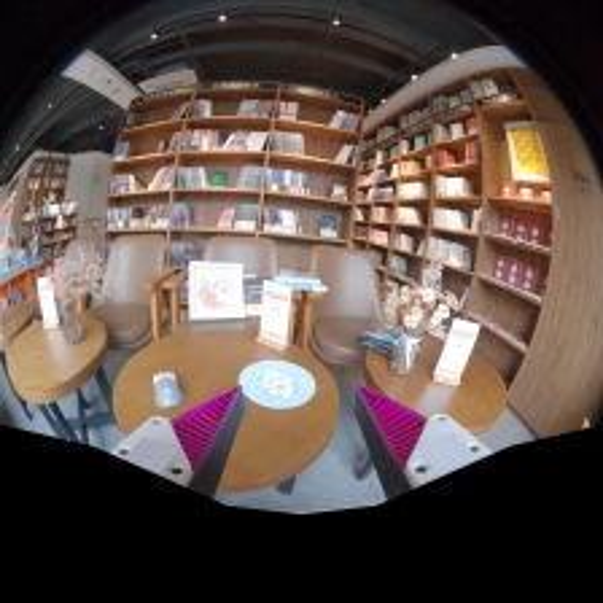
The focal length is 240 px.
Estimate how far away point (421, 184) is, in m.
2.36
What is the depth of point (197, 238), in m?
2.17
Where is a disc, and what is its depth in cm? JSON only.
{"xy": [278, 383], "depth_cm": 59.1}
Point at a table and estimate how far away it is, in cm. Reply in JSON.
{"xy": [273, 440], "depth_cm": 41.1}
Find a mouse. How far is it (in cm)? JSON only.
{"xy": [168, 391], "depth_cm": 43.5}
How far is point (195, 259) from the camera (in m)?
2.04
